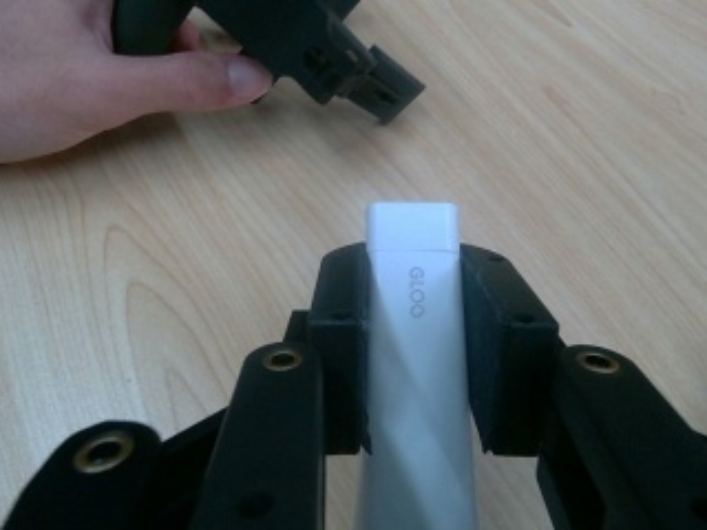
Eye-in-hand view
Pixel (460, 288) — depth? Answer: About 99 mm
Give me the depth of the white glue stick seen at (416, 365). Answer: About 92 mm
If I'm looking through this camera, how far away is pixel (635, 230)? Answer: About 210 mm
Tell me the distance between the camera and pixel (222, 394). Answer: About 164 mm
Pixel (115, 270) vs pixel (343, 140), which is nearer the lens? Answer: Pixel (115, 270)
What's the distance to pixel (624, 323) from the camera position? Answer: About 186 mm
If I drew a straight line from pixel (222, 394) to the white glue stick seen at (416, 365), how long would it be? Answer: About 95 mm
